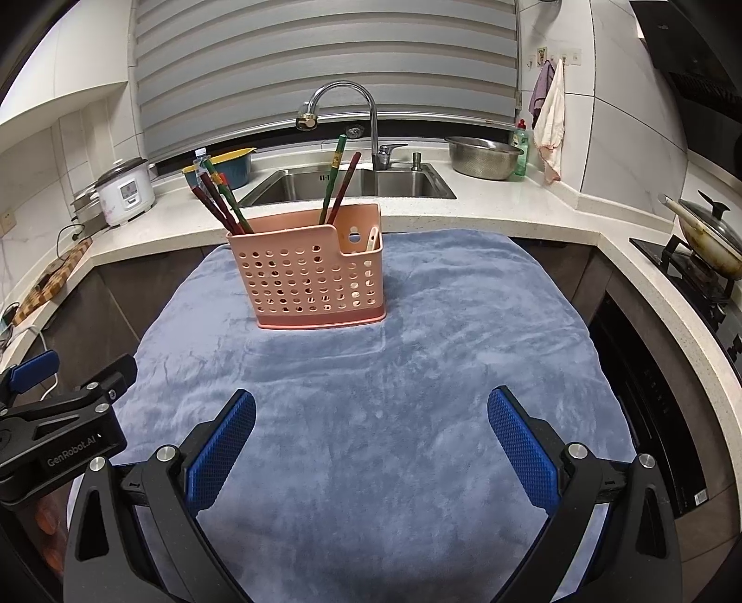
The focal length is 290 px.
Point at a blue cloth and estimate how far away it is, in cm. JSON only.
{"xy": [372, 482], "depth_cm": 22.5}
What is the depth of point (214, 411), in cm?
27.9
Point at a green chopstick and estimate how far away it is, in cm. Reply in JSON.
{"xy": [333, 178], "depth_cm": 29.6}
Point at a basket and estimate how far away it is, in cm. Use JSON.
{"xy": [307, 275], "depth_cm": 33.4}
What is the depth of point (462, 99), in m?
0.849
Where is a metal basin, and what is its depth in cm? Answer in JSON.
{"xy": [300, 182], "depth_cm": 97.6}
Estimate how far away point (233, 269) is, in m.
0.525
